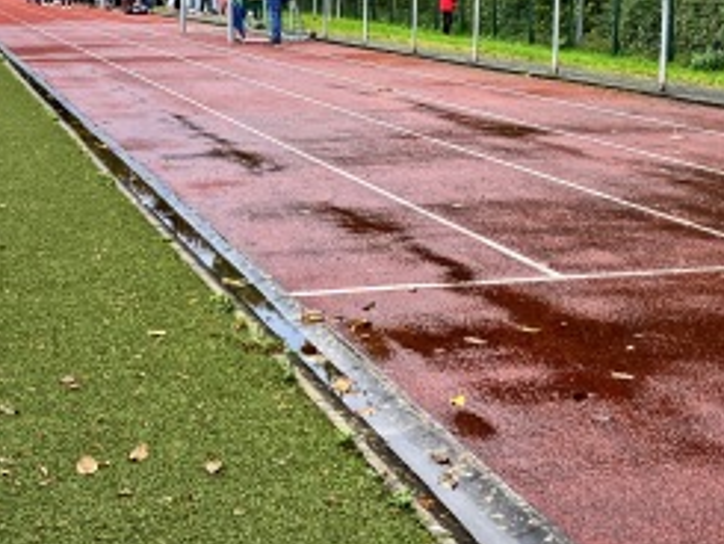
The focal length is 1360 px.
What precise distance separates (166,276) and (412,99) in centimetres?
914

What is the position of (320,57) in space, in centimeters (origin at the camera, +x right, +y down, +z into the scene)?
(-70, -360, 2264)

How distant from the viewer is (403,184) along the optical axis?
9.07m

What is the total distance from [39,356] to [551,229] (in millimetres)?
3481

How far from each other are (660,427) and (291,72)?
15.2 m

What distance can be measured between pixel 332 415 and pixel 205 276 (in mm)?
2058

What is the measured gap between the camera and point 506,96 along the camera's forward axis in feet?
51.0

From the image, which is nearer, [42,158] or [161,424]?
[161,424]

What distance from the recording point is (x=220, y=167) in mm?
9896

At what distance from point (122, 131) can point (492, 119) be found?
11.5 ft

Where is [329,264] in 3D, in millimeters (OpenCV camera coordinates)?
(-161, -40, 6683)

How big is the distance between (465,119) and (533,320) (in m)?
7.48

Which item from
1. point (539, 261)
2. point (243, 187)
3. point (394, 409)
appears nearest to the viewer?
point (394, 409)

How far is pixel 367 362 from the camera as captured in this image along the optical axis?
499cm

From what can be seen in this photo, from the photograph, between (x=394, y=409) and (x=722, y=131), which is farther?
(x=722, y=131)

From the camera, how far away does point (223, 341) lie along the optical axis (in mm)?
5192

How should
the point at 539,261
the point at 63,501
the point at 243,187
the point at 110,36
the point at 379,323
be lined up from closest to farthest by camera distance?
1. the point at 63,501
2. the point at 379,323
3. the point at 539,261
4. the point at 243,187
5. the point at 110,36

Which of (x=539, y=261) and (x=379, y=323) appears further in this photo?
(x=539, y=261)

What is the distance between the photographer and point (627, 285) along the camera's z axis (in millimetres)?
6267

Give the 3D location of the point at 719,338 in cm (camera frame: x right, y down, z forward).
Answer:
(139, 25, 541)

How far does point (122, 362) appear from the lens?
4.89m

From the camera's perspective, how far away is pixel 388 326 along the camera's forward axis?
5.52 meters

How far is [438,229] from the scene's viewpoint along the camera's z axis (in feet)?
24.8
